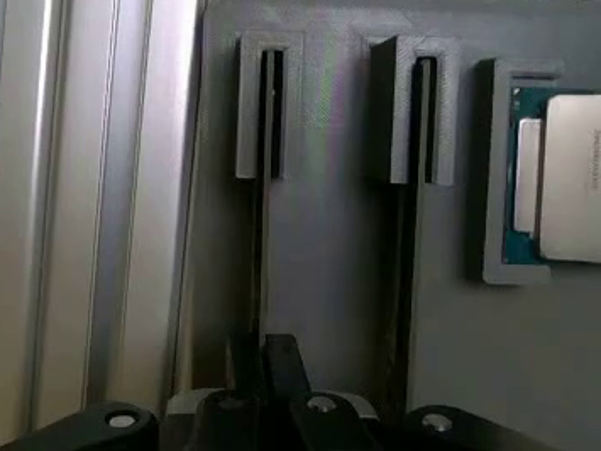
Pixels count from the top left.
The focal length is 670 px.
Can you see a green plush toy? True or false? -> False
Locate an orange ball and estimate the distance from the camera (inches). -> I can't see the orange ball here.
